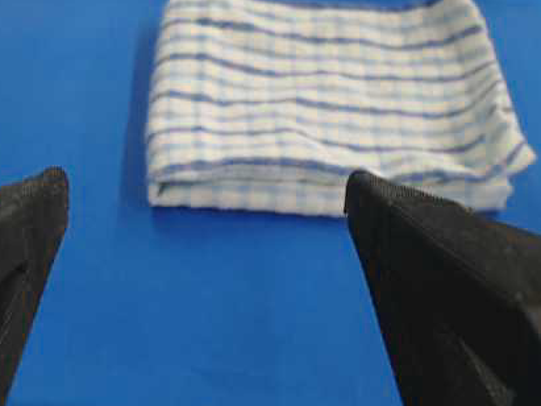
(1) Compute the depth of pixel column 432, row 112 in camera coordinates. In centimetres, please. Digits only.
Solution: 45.0
(2) Estimate how far from the lens pixel column 184, row 363 is. In centimetres, please. Digits only.
Solution: 35.0
(3) Report the depth value at pixel column 120, row 216. In centimetres, please. Digits only.
Solution: 39.4
(4) Tell me which of pixel column 481, row 334 and pixel column 20, row 381 sits nearer to the lens.
Solution: pixel column 481, row 334
